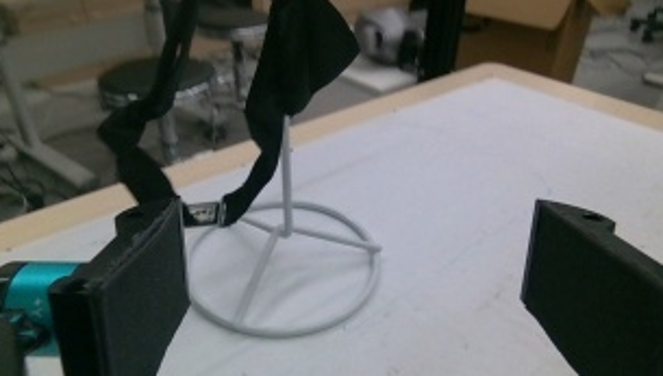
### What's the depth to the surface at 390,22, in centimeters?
About 243.3 cm.

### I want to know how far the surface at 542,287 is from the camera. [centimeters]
9.8 cm from the camera.

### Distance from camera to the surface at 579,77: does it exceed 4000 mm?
Nope

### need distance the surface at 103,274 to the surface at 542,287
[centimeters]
Around 8.3 cm.

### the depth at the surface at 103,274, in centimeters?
Roughly 6.5 cm.

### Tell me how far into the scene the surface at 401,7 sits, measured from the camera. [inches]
About 133.0 in.

